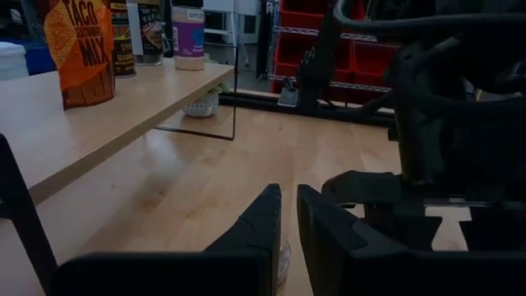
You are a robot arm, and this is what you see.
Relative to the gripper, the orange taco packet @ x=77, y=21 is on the left.
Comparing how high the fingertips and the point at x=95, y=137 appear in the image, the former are lower.
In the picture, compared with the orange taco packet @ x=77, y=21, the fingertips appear lower.
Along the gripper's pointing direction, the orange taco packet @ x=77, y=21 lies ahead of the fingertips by 15 centimeters.
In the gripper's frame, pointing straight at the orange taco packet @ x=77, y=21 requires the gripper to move up.
